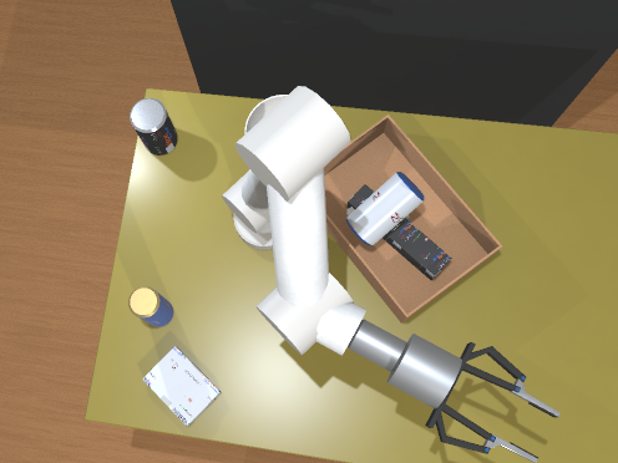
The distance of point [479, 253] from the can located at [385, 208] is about 0.21 meters.
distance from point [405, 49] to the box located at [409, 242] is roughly 0.56 meters
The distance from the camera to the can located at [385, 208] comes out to 1.22 meters.
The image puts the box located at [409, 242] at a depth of 1.28 meters.
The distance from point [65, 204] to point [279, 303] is 1.49 meters.
